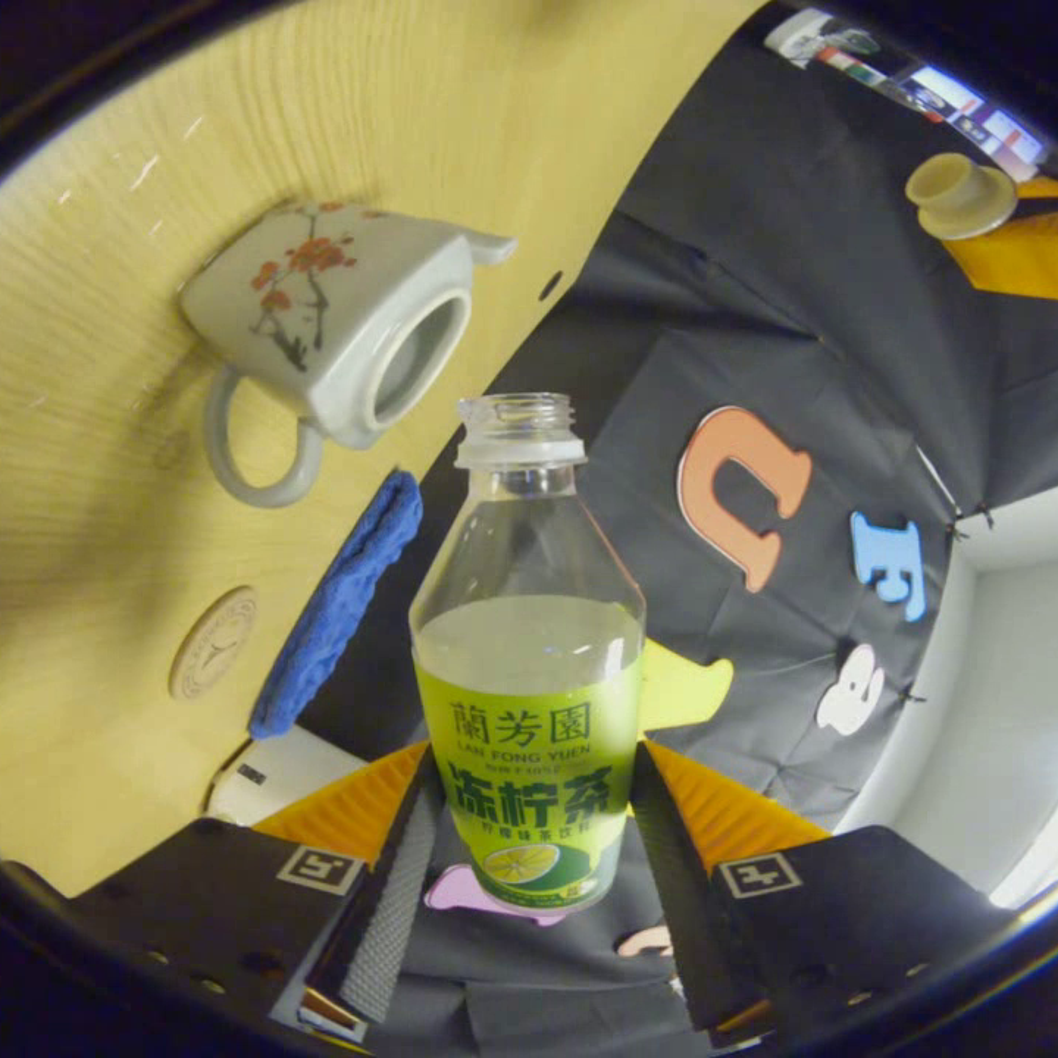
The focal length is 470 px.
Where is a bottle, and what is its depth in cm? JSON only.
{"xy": [525, 607], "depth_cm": 10.0}
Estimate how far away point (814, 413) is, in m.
0.916
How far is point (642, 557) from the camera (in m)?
0.729
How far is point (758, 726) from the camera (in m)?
0.783
